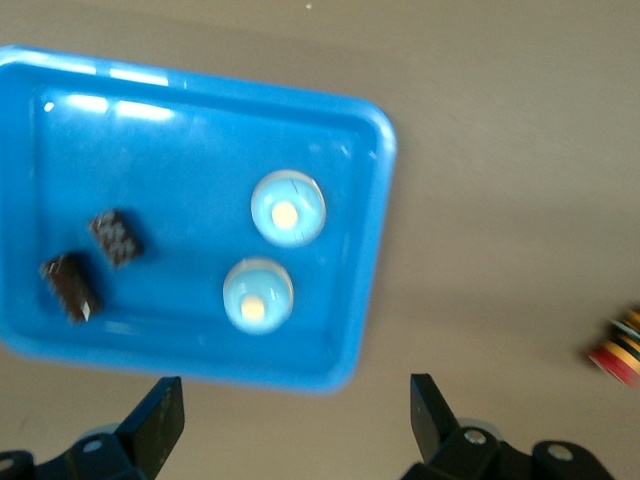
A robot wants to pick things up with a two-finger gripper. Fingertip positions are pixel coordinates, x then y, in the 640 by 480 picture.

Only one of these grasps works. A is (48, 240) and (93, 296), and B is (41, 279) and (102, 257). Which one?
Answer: B

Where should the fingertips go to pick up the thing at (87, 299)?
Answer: [[56, 246], [101, 319]]

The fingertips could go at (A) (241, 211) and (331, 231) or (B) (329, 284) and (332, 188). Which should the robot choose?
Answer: A

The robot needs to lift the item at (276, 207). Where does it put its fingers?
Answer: [[244, 186], [334, 226]]

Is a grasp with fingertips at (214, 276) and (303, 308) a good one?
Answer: Yes

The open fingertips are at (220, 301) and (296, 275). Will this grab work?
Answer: Yes

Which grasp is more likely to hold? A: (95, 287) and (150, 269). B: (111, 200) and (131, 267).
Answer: B

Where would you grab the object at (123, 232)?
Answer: [[84, 209], [163, 257]]

